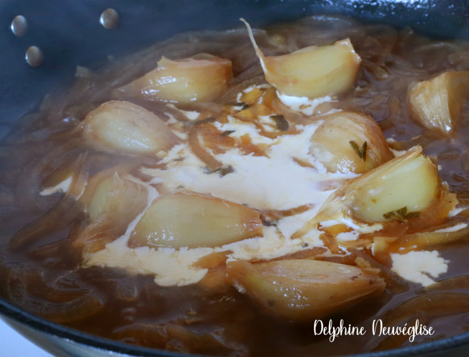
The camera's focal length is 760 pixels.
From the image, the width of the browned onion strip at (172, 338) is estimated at 0.6 cm.
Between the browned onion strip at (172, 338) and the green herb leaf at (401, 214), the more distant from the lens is the green herb leaf.
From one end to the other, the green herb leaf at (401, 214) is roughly 1.1 cm.
